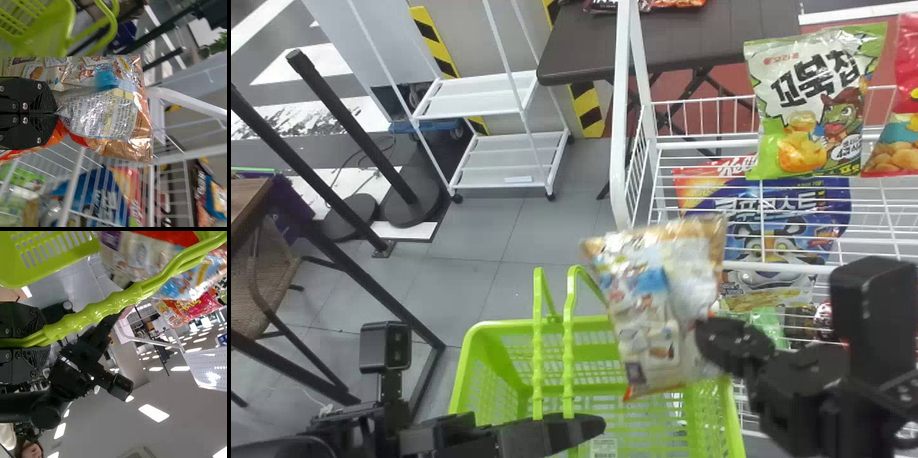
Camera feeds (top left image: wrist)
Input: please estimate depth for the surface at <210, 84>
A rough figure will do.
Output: Its depth is about 185 centimeters.
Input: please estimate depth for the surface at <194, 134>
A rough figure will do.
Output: Its depth is about 164 centimeters.
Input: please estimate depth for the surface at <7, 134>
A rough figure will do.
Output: Its depth is about 12 centimeters.
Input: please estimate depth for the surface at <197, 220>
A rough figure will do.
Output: Its depth is about 106 centimeters.
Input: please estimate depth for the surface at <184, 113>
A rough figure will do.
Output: Its depth is about 189 centimeters.
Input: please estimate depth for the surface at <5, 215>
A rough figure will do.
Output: Its depth is about 64 centimeters.
